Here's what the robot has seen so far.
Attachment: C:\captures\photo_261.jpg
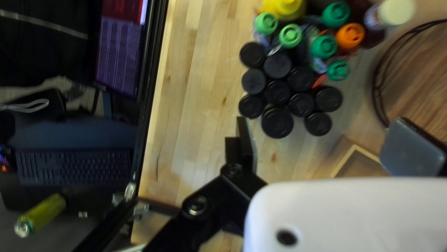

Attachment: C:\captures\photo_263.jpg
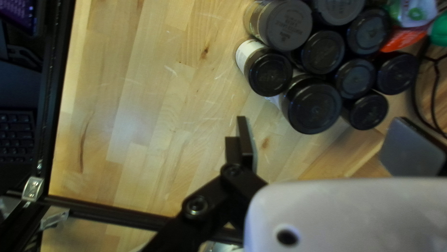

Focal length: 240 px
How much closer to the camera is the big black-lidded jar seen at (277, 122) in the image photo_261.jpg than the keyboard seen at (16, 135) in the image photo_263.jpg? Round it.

12 cm.

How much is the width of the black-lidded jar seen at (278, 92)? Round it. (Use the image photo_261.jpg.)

4 cm.

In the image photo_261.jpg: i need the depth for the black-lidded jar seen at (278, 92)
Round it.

42 cm.

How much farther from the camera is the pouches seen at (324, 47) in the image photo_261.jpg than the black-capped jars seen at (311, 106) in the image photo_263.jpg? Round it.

12 cm.

